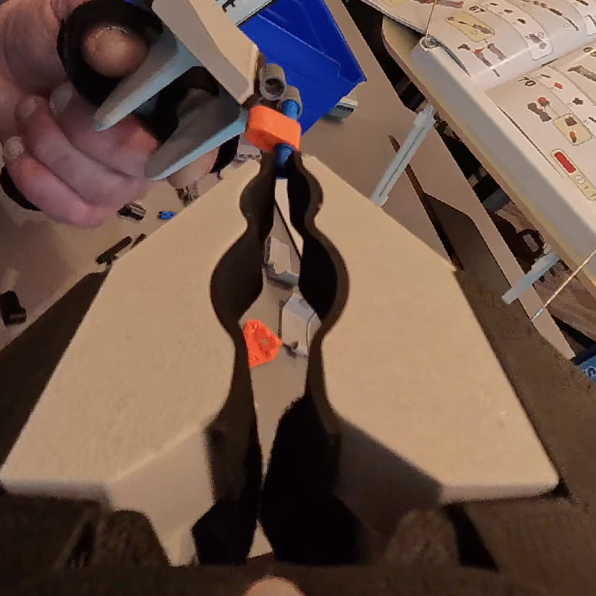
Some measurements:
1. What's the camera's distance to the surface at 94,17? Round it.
0.19 meters
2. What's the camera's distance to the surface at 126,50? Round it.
0.19 meters
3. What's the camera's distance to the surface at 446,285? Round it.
0.09 meters
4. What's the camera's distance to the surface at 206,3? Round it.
0.17 meters
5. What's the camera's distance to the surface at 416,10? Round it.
0.43 meters
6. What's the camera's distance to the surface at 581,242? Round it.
0.35 meters
